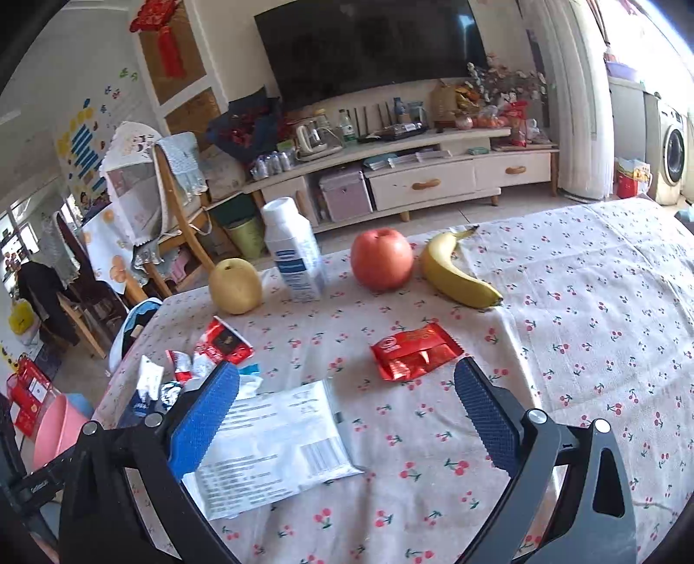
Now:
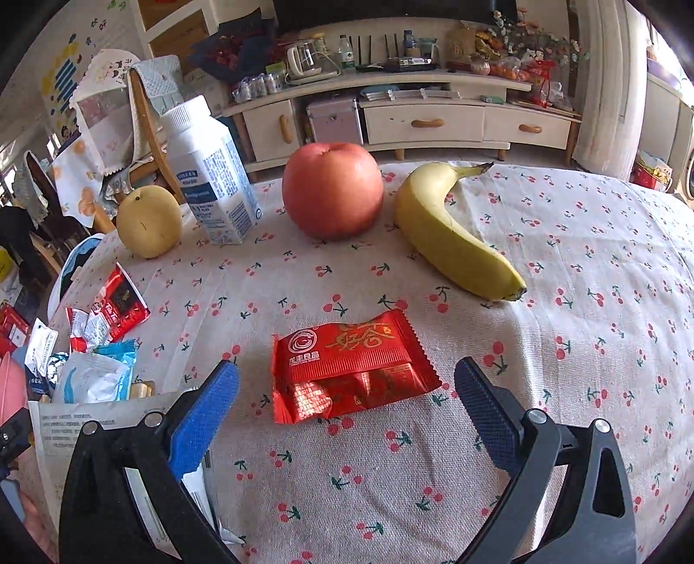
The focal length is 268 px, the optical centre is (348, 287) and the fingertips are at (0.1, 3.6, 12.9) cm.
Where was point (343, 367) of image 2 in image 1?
[413, 348]
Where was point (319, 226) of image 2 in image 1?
[378, 283]
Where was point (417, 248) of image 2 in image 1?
[439, 289]
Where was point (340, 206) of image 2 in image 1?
[391, 270]
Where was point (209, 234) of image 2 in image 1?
[294, 294]
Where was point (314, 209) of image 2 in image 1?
[375, 274]
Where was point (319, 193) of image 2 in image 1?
[377, 264]
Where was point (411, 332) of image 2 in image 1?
[444, 331]
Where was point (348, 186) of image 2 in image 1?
[394, 258]
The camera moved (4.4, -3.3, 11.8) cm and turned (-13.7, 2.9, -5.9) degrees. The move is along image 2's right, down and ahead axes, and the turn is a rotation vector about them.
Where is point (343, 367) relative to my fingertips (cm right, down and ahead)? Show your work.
Same point in image 1: (413, 348)
Lens distortion: small
Without the rotation = (413, 348) rotated by (13.7, -2.9, 5.9) degrees = (394, 288)
Parallax in y = 288 - 367 = -79 px
Pixels from centre = 288 - 287 = 1 px
Depth = (focal length · move down - pixels from centre · move ahead) / parallax = (268 · (-3.3) - 1 · 11.8) / (-79) = (-884.4 - 11.8) / (-79) = -896.2 / (-79) = 11.3 cm
Right of the camera ≈ -0.3 cm
Down from the camera ≈ 3.5 cm
Offset = (right, down, depth) - fingertips = (-0.3, 3.5, 11.3) - (0.1, 3.6, 12.9) = (-0.4, -0.1, -1.6) cm
Between the fingers? yes
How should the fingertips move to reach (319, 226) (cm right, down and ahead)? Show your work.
Same point in image 1: (378, 283)
Lens distortion: small
Without the rotation = (378, 283) rotated by (13.7, -2.9, 5.9) degrees = (369, 220)
Parallax in x = 369 - 319 = 50 px
Pixels from centre = 369 - 348 = 21 px
Depth = (focal length · move right - pixels from centre · move ahead) / parallax = (268 · 4.4 - 21 · 11.8) / 50 = (1179.2 - 247.8) / 50 = 931.4 / 50 = 18.6 cm
Right of the camera = (x - centre x) · depth / focal length = (319 - 348) · 18.6 / 268 = -2.0 cm
Down from the camera = (y - centre y) · depth / focal length = (226 - 287) · 18.6 / 268 = -4.2 cm
Offset = (right, down, depth) - fingertips = (-2.0, -4.2, 18.6) - (0.1, 3.6, 12.9) = (-2.1, -7.8, 5.7) cm
Between the fingers? no
